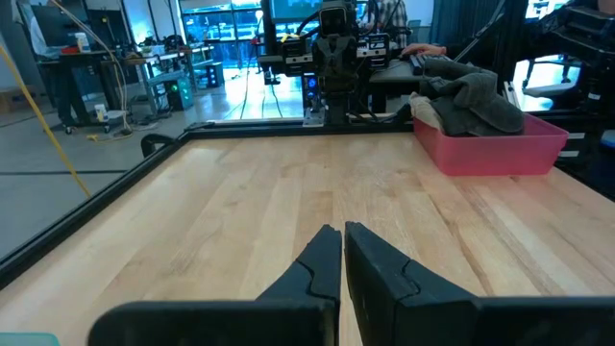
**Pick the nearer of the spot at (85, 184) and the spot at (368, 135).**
spot at (368, 135)

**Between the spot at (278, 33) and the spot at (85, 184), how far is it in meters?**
2.459

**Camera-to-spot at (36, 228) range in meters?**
2.068

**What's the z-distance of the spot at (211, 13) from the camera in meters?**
4.703

